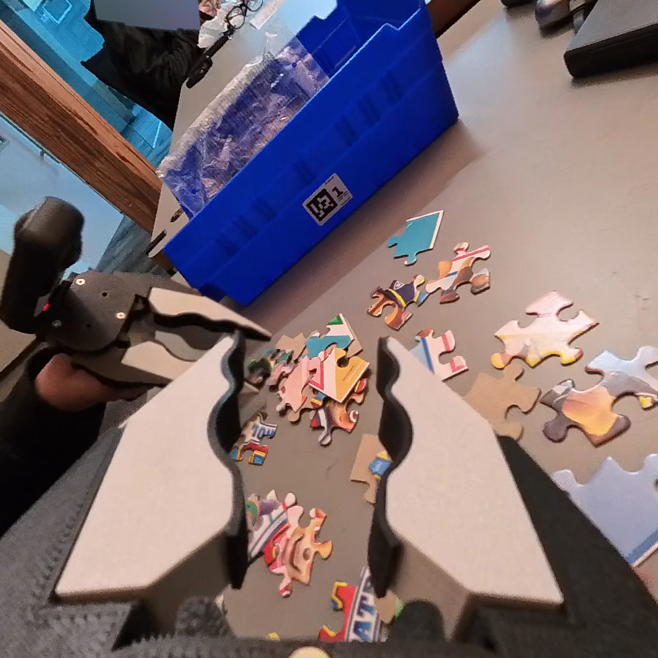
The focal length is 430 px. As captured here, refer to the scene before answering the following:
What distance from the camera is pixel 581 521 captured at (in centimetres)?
7.1

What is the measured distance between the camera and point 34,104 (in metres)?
1.49

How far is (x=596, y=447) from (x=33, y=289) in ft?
1.06

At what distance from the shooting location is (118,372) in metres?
0.30

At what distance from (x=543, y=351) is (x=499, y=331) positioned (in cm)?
2.9

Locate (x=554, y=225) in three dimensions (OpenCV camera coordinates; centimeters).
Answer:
(13.6, -5.9, 27.6)

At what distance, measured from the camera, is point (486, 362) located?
9.69 inches

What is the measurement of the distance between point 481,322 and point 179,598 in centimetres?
23.8

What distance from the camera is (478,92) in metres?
0.42

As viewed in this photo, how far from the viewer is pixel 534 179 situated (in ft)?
1.02

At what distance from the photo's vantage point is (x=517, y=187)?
1.033 feet

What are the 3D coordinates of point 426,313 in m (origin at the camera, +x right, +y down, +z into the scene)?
(0.065, -0.007, 0.297)

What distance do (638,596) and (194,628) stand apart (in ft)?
0.21

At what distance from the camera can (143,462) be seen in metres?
0.08

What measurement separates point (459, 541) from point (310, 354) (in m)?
0.28

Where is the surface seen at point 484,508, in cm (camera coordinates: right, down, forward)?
(2.7, 3.2, 7.3)

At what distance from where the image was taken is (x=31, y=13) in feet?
17.30
